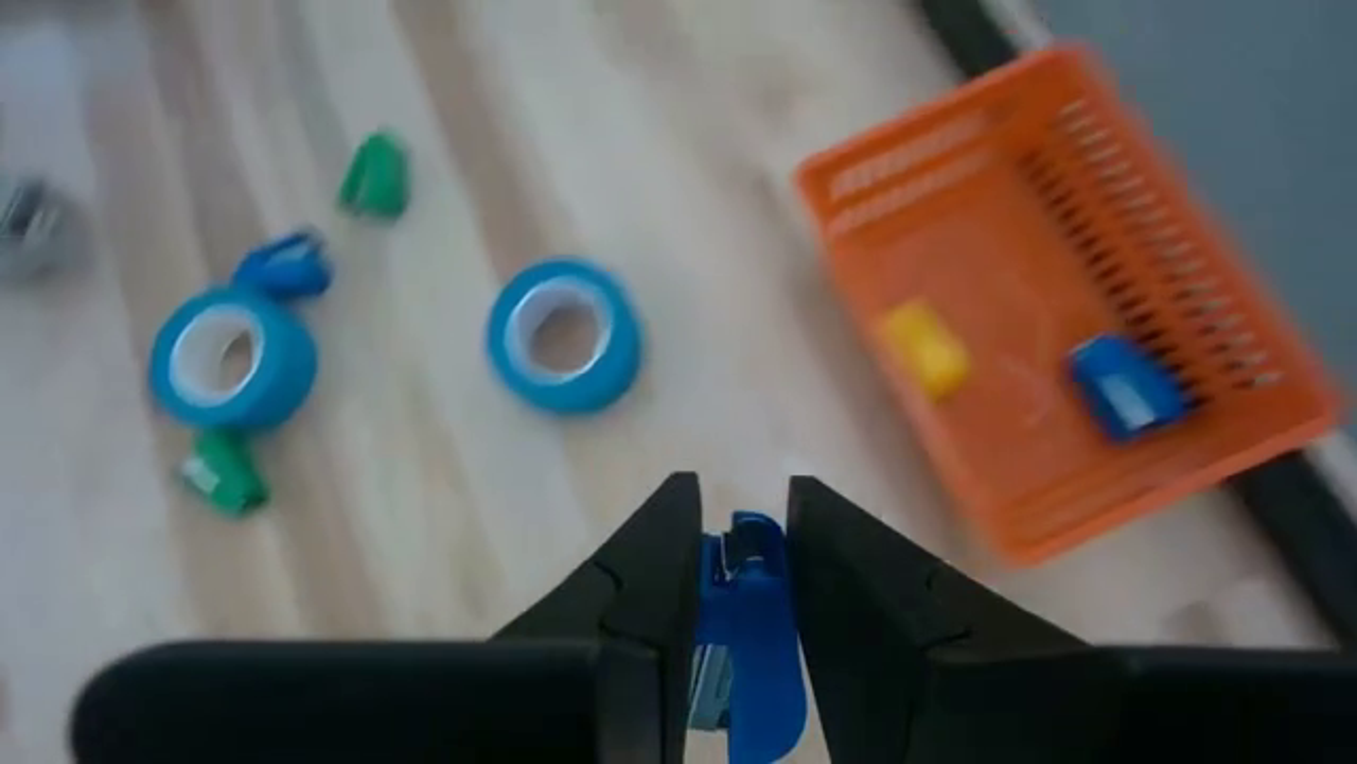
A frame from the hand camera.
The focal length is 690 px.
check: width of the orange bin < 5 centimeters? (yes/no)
no
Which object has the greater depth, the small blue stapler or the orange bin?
the orange bin
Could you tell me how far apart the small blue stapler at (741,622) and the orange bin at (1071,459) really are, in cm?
21.6 centimeters
